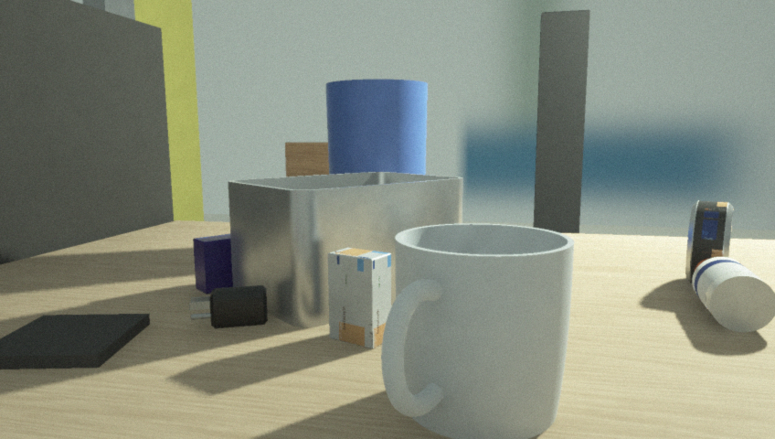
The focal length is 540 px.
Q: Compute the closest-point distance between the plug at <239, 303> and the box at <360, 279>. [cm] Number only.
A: 6.2
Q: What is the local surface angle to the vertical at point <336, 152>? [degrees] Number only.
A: 1
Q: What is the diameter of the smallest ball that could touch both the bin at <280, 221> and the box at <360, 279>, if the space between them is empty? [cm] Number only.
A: 2.1
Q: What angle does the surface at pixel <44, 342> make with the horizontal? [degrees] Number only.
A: 0
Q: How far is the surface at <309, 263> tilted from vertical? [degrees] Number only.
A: 0
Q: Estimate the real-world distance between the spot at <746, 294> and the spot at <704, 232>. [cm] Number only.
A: 11.7
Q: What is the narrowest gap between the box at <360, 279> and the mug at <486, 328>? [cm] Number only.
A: 5.3
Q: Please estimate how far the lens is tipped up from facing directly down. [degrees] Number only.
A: 81
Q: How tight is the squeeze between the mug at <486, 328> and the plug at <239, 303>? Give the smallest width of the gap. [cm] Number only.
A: 15.2
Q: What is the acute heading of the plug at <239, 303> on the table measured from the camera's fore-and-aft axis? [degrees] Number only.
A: 77
